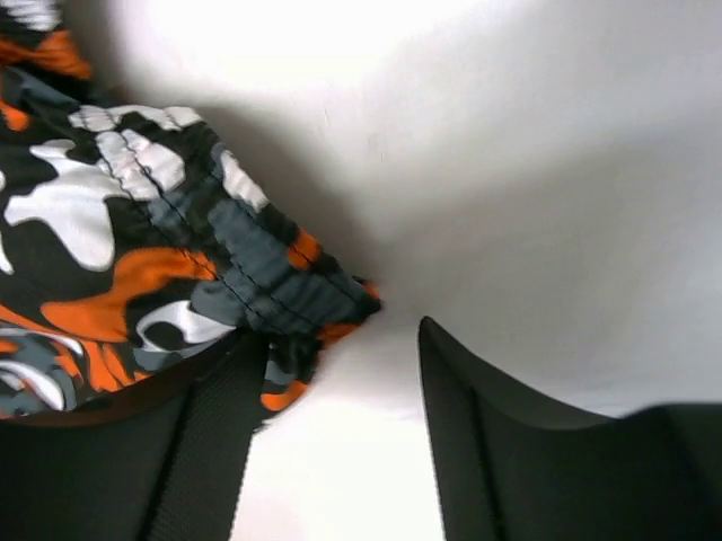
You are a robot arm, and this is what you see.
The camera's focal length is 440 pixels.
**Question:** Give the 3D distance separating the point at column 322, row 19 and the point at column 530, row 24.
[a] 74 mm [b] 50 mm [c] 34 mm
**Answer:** [b] 50 mm

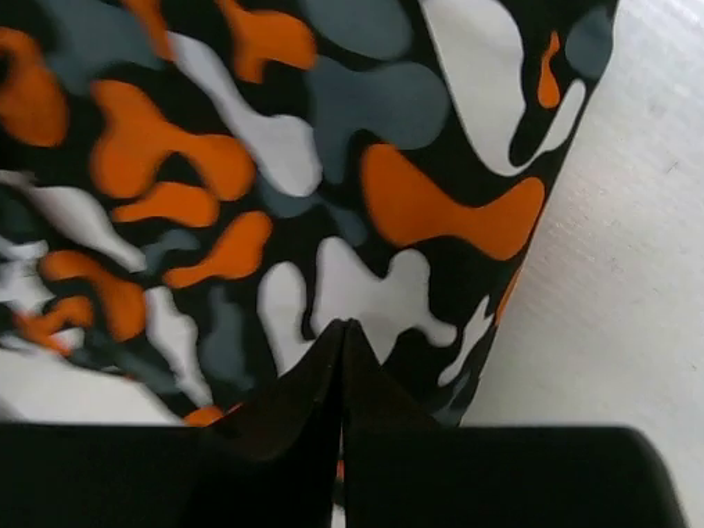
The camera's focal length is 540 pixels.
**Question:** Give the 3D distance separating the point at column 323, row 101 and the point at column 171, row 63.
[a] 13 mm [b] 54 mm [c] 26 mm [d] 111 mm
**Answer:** [b] 54 mm

